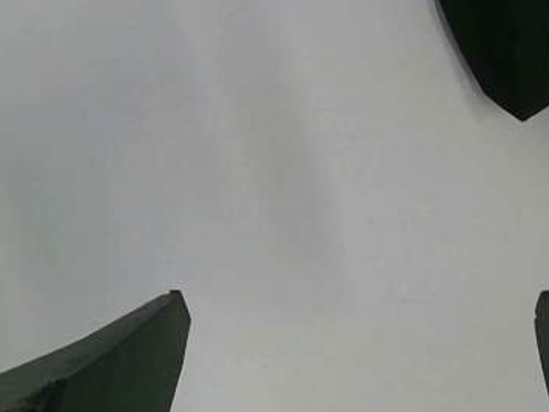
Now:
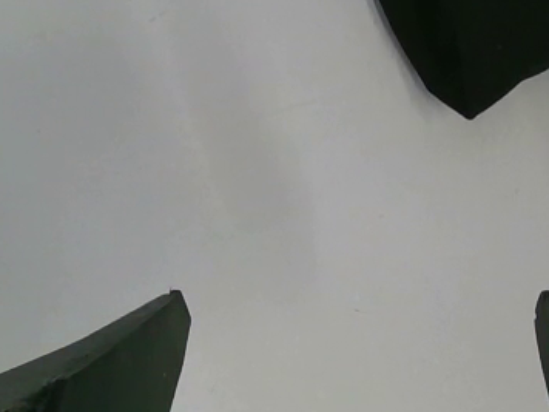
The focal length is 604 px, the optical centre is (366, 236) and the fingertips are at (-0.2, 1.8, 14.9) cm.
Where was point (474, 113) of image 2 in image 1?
[526, 116]
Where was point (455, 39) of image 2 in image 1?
[510, 43]
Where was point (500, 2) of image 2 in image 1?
out of view
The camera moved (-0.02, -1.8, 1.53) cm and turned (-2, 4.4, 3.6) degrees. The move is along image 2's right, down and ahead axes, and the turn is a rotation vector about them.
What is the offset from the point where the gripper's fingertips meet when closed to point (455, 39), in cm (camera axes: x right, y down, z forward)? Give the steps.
Match in image 1: (510, 43)
Lens distortion: small
Without the rotation = (510, 43) rotated by (2, -4.4, -3.6) degrees = (450, 15)
Shift in y = 15 - 39 = -24 px
Pixels from centre = 15 - 236 = -221 px
Depth = (focal length × move down - pixels from centre × move ahead) / shift = (604 × (-1.8) - (-221) × 1.53) / (-24) = (-1087.2 - (-338.13)) / (-24) = -749.07 / (-24) = 31.2 cm
Right of the camera = (x - centre x) × depth / focal length = (455 - 366) × 31.2 / 604 = 4.6 cm
Down from the camera = (y - centre y) × depth / focal length = (39 - 236) × 31.2 / 604 = -10.2 cm
Offset = (right, down, depth) - fingertips = (4.6, -10.2, 31.2) - (-0.2, 1.8, 14.9) = (4.8, -12.0, 16.3) cm
Between the fingers? no
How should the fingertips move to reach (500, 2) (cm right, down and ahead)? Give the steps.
Match in image 1: out of view, so can't triangulate
Depth ≈ 30.6 cm
Right of the camera = (x - centre x) × depth / focal length = (500 - 366) × 30.6 / 604 = 6.8 cm
Down from the camera = (y - centre y) × depth / focal length = (2 - 236) × 30.6 / 604 = -11.9 cm
Offset = (right, down, depth) - fingertips = (6.8, -11.9, 30.6) - (-0.2, 1.8, 14.9) = (7.0, -13.7, 15.7) cm
Between the fingers? no
